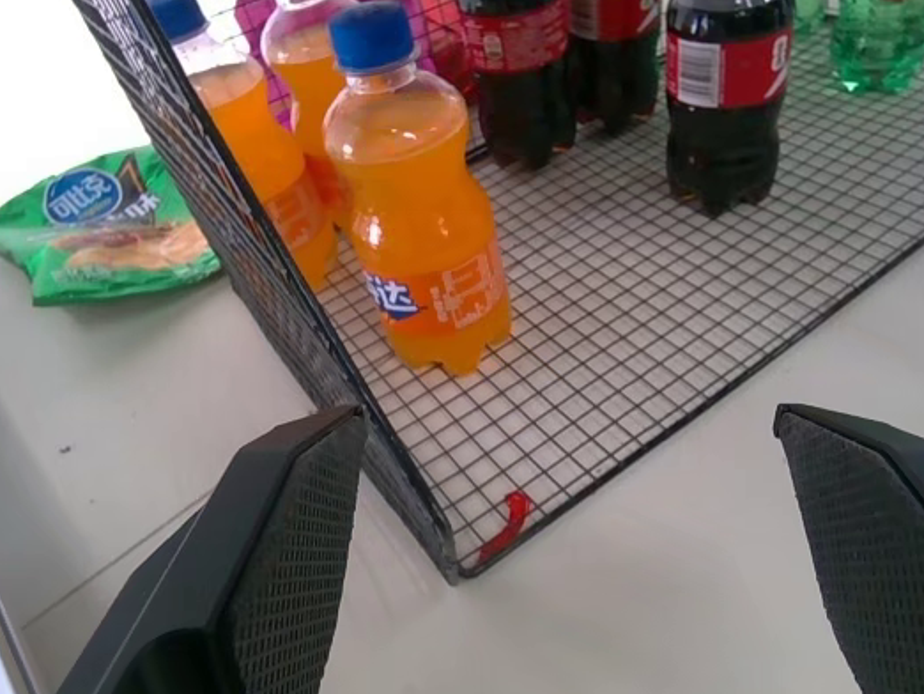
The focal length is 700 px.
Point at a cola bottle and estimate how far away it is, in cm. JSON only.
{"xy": [730, 15], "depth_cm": 31.3}
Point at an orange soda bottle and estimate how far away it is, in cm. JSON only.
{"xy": [423, 231], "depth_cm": 27.8}
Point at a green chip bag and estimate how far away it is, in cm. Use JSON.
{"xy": [105, 231], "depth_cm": 44.9}
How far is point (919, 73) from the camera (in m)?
0.457
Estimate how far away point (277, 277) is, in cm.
20.3
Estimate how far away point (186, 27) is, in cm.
29.7
